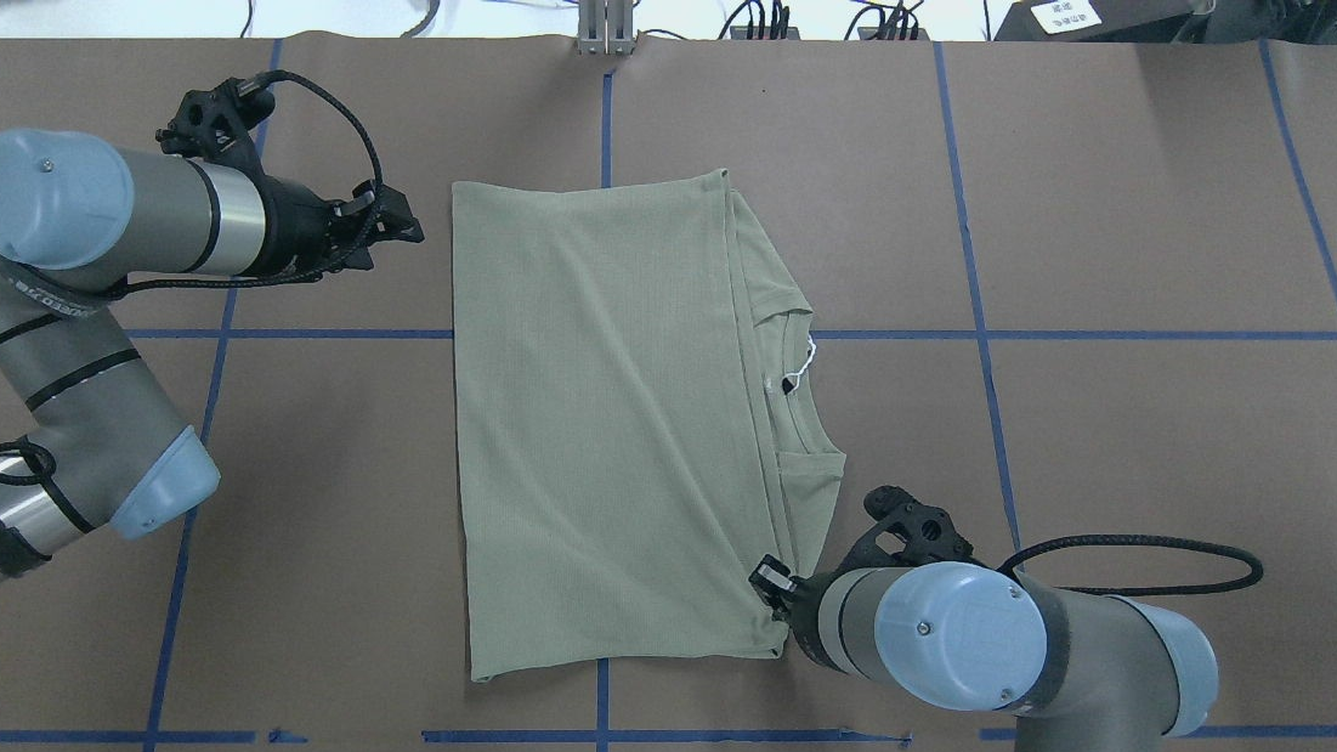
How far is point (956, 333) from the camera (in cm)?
90.0
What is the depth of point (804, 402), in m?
0.868
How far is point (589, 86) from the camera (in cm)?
101.6
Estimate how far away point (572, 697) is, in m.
0.767
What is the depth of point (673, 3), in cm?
120.3
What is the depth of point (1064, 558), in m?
0.820
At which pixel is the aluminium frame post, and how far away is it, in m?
(604, 27), 0.990 m
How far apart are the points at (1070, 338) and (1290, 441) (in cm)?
23.4
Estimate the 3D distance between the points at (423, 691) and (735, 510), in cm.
33.5
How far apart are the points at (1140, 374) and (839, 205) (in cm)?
36.4
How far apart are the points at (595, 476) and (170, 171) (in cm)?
44.5
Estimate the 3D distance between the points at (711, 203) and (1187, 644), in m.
0.632
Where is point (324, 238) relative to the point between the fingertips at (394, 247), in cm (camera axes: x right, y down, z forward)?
-1.7, 2.2, -12.9
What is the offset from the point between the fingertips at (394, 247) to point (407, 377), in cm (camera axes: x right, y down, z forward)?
-1.8, 10.9, 11.8
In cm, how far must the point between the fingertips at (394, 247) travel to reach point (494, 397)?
17.7
